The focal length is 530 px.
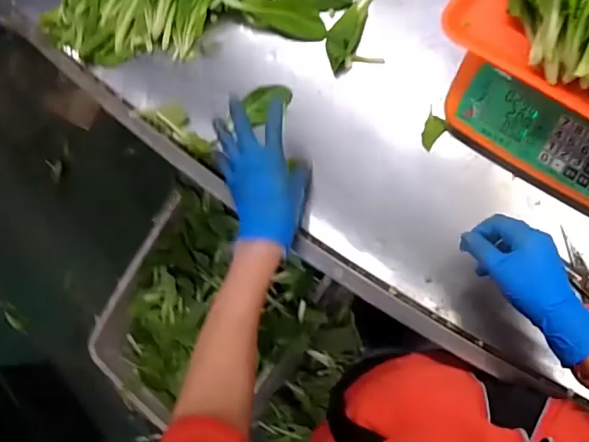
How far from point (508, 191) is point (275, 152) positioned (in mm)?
261

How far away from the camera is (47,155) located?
1.803 m

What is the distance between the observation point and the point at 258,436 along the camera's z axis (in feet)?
4.765

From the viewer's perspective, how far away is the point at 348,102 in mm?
616

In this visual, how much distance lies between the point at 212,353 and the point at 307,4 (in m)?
0.428

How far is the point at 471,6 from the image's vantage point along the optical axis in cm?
47.2

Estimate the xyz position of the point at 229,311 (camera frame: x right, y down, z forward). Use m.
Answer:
(-0.062, 0.082, 0.479)

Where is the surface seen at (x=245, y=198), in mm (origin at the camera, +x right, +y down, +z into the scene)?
(-52, -23, 557)

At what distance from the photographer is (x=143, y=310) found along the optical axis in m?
1.270

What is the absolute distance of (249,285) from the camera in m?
0.495

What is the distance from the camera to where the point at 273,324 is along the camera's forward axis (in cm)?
111.9

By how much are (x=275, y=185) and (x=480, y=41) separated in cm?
25.4

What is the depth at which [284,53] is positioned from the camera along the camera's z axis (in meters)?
0.649

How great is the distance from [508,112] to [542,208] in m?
0.116

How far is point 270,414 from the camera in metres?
1.395

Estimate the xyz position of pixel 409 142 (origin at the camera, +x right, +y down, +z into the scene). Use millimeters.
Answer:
(129, -89, 584)
